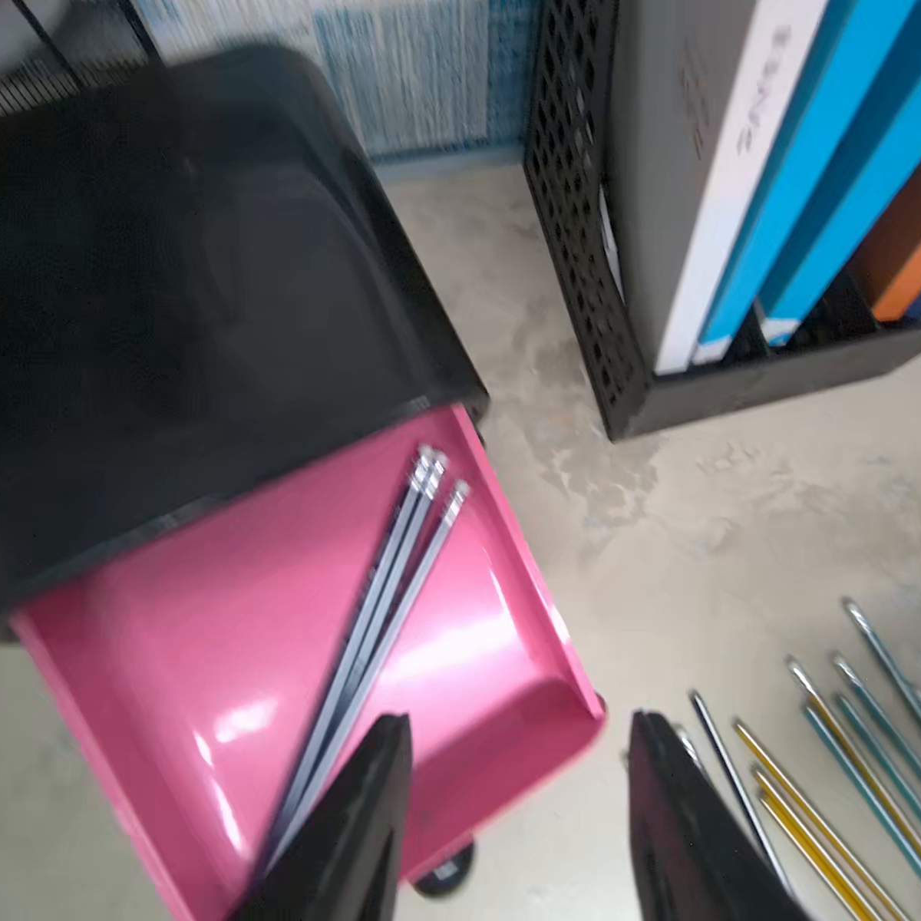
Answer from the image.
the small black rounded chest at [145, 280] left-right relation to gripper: left
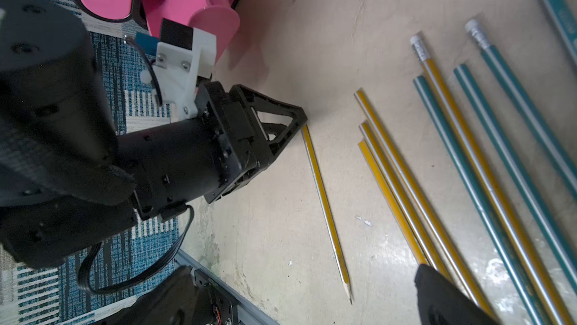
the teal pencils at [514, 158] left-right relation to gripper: right
